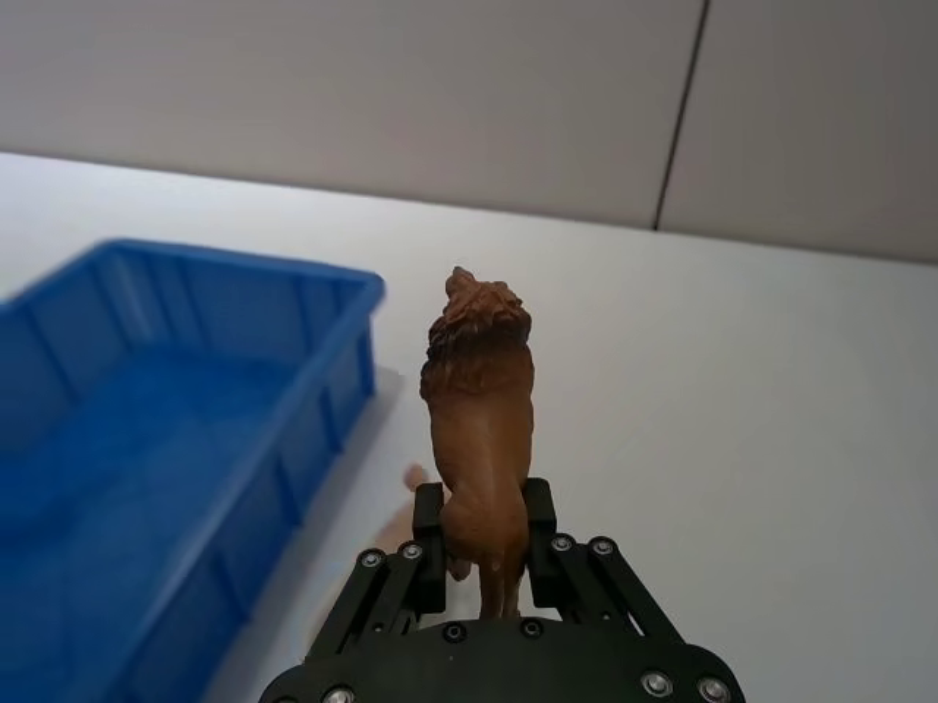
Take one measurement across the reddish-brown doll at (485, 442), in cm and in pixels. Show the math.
True size ≈ 2.8 cm
Opposite edges: (431, 441), (531, 443)
Size in pixels = √((531 - 431)² + (443 - 441)²) = 100 px
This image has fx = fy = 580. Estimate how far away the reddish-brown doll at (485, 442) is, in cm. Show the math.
Depth = focal length × true size / size in pixels = 580 × 2.8 / 100 = 16.2 cm
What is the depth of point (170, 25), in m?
0.53
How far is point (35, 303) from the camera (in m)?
0.29
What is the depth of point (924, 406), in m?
0.35
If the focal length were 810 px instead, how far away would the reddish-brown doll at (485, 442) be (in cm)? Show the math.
Depth = focal length × true size / size in pixels = 810 × 2.8 / 100 = 22.7 cm
